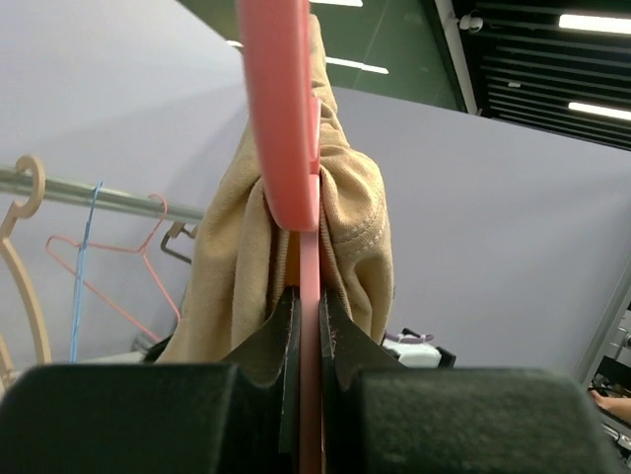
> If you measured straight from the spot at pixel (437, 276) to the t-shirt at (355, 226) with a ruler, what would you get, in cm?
approx. 79.6 cm
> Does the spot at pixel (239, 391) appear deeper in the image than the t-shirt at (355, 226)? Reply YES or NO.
NO
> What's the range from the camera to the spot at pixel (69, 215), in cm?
approx. 87.8 cm
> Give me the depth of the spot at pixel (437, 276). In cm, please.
approx. 88.3 cm
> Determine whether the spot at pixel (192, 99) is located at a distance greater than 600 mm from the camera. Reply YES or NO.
YES
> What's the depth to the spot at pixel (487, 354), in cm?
approx. 83.5 cm
